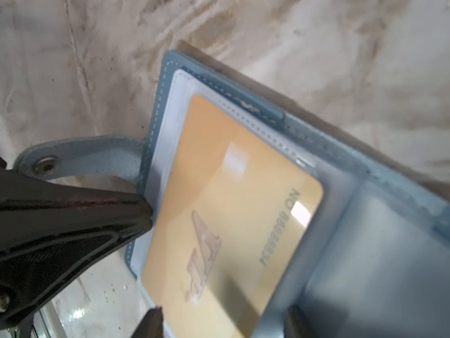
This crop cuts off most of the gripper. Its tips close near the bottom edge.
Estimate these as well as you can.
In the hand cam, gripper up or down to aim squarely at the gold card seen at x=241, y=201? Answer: Up.
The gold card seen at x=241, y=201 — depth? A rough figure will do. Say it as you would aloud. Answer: Four inches.
